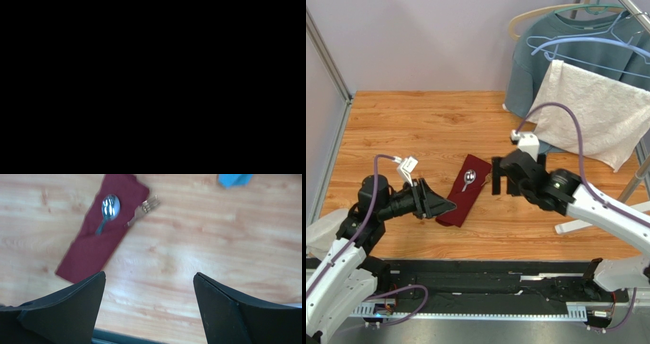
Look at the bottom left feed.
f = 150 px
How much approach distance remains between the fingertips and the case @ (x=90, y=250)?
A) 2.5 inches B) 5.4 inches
B) 5.4 inches
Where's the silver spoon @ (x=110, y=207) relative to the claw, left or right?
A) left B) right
A) left
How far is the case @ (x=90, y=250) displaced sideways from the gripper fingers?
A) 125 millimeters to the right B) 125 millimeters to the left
B) 125 millimeters to the left
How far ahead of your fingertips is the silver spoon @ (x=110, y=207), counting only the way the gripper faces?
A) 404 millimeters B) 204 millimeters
B) 204 millimeters
